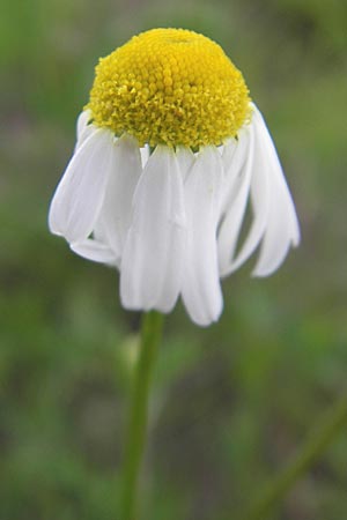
**Question:** Judge whether the flower seen at (174,175) lies more than 2 inches away from the camera. Yes or no?
**Answer:** Yes

**Question:** What is the distance between the camera and the flower disc florets? (in inches) A rough figure will do. Write numbers in words.
**Answer:** Three inches

**Question:** depth of the drooping petal seen at (202,239)
(in inches) A rough figure will do. Write numbers in words.
**Answer:** Three inches

**Question:** Depth reading at the spot at (146,343)? (in inches) A rough figure will do. Write numbers in words.
**Answer:** Three inches

**Question:** From where this photo was taken, how far away is the spot at (202,192)? (in inches) A rough figure will do. Write numbers in words.
**Answer:** Three inches

**Question:** How far is the spot at (142,173) from me, looking through this camera? (in inches) A rough figure will do. Write numbers in words.
**Answer:** Three inches

